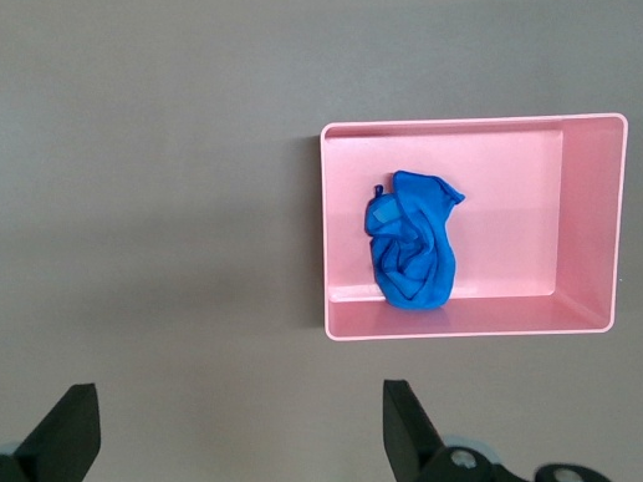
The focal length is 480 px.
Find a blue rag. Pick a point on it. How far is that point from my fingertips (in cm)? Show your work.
Where the fingertips would meet: pixel (241, 390), depth ≈ 16.4 cm
Blue rag: pixel (407, 219), depth ≈ 59.1 cm
Ahead = object depth − fingertip depth = 59.1 − 16.4 = 42.7 cm
Right of the fingertips ≈ 17.6 cm
Down from the fingertips ≈ -5.4 cm
Straight-line distance = √(ahead² + right² + down²) = √(42.7² + 17.6² + (-5.4)²) = 46.5 cm
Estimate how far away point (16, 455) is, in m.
0.117
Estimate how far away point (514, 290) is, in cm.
62.6
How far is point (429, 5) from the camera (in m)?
0.574
